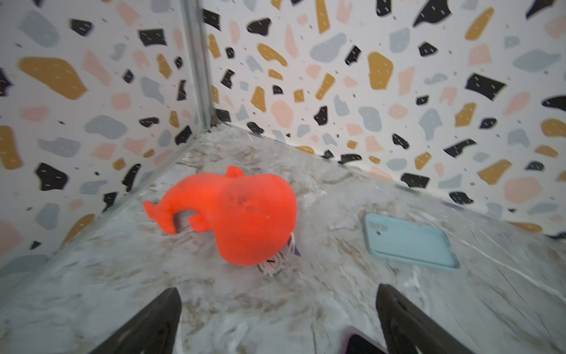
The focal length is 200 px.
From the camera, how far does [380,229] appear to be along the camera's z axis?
0.35 meters

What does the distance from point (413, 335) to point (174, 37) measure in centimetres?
51.6

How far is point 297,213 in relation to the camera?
0.36 meters

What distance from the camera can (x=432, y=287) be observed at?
0.972 feet

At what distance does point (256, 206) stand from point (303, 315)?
0.14 meters

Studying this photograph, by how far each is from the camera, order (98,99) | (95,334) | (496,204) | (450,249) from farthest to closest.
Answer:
(496,204) → (450,249) → (98,99) → (95,334)

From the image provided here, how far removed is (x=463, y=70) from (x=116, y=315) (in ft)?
1.91

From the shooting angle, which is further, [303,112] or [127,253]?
[303,112]

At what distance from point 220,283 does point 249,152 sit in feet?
0.88

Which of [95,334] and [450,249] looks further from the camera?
[450,249]

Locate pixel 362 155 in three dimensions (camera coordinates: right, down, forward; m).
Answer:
(0.195, -0.067, 0.463)

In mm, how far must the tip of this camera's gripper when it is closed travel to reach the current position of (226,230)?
165

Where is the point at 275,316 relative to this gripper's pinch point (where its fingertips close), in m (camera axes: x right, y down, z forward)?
(-0.003, 0.102, 0.155)

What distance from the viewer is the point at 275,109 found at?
47.1cm

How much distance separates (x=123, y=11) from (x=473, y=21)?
50.7 centimetres

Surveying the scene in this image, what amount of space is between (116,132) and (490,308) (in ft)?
2.10

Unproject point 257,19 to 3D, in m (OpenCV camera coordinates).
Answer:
(-0.039, -0.289, 0.370)

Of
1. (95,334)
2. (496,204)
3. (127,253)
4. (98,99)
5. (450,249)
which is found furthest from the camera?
(496,204)

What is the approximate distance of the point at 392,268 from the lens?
0.31 meters

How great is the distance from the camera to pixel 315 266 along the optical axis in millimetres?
297

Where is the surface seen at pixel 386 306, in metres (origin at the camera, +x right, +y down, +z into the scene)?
(0.046, 0.048, 0.085)

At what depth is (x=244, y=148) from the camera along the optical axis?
0.46 metres

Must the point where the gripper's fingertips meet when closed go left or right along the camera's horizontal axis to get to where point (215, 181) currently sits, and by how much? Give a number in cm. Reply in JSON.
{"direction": "left", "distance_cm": 9.0}

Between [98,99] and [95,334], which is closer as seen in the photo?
[95,334]

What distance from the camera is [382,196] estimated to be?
0.41 metres

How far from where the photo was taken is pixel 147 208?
0.30 metres

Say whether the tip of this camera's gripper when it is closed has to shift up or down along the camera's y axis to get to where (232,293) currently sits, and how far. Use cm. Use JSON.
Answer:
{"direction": "down", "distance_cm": 8.0}
